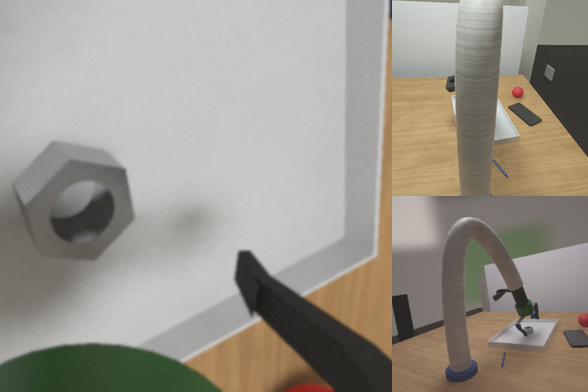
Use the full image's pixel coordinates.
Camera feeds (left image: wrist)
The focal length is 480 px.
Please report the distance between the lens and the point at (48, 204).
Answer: approx. 158 mm
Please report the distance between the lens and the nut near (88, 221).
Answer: approx. 183 mm
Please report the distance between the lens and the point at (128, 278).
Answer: approx. 220 mm
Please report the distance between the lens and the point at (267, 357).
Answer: approx. 310 mm
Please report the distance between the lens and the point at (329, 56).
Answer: approx. 228 mm
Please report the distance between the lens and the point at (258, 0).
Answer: approx. 195 mm
